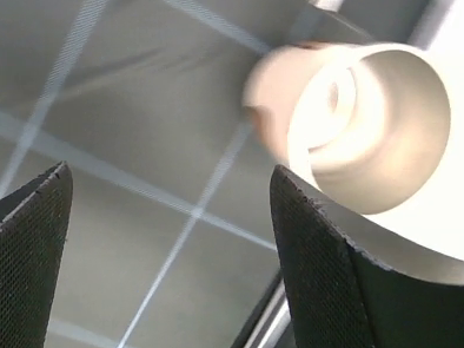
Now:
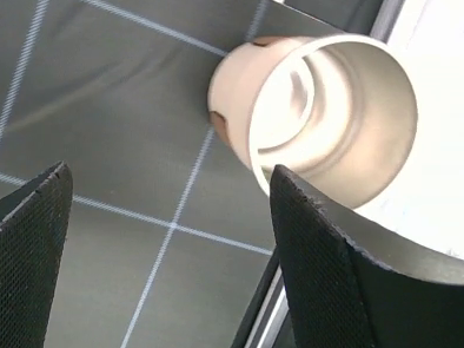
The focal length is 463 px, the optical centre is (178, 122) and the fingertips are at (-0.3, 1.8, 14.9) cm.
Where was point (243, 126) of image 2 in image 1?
[283, 124]
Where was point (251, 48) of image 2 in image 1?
[296, 51]
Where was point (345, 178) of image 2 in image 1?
[376, 183]
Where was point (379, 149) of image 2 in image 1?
[412, 157]
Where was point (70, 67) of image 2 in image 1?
[121, 49]
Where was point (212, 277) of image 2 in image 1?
[226, 269]
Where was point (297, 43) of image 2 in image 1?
[343, 48]
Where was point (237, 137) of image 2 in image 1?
[276, 134]
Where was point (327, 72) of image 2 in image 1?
[368, 84]
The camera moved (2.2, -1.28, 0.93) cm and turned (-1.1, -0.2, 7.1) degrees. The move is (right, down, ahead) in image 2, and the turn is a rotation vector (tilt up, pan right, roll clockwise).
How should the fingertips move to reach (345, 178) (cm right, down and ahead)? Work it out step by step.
Same point in image 1: (376, 183)
Lens distortion: small
Corrected for the turn = (376, 183) rotated by (1.1, 0.2, -7.1) degrees = (383, 149)
Shift in x = 383 − 345 = 38 px
Pixels from centre = 383 − 178 = 205 px
Depth = (focal length × move right − pixels from centre × move ahead) ÷ shift = (463 × 2.2 − 205 × 0.93) ÷ 38 = (1018.6 − 190.65) ÷ 38 = 827.95 ÷ 38 = 21.8 cm
Right of the camera = (x − centre x) × depth ÷ focal length = (345 − 178) × 21.8 ÷ 463 = 7.9 cm
Down from the camera = (y − centre y) × depth ÷ focal length = (178 − 122) × 21.8 ÷ 463 = 2.6 cm
Offset = (right, down, depth) − fingertips = (7.9, 2.6, 21.8) − (-0.3, 1.8, 14.9) = (8.2, 0.8, 6.9) cm
Between the fingers? no
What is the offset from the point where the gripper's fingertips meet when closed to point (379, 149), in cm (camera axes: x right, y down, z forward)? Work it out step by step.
Same point in image 1: (412, 157)
Lens distortion: small
Corrected for the turn = (412, 157) rotated by (1.1, 0.2, -7.1) degrees = (416, 119)
Shift in x = 416 − 379 = 37 px
Pixels from centre = 416 − 178 = 238 px
Depth = (focal length × move right − pixels from centre × move ahead) ÷ shift = (463 × 2.2 − 238 × 0.93) ÷ 37 = (1018.6 − 221.34) ÷ 37 = 797.26 ÷ 37 = 21.5 cm
Right of the camera = (x − centre x) × depth ÷ focal length = (379 − 178) × 21.5 ÷ 463 = 9.3 cm
Down from the camera = (y − centre y) × depth ÷ focal length = (149 − 122) × 21.5 ÷ 463 = 1.3 cm
Offset = (right, down, depth) − fingertips = (9.3, 1.3, 21.5) − (-0.3, 1.8, 14.9) = (9.6, -0.5, 6.6) cm
Between the fingers? no
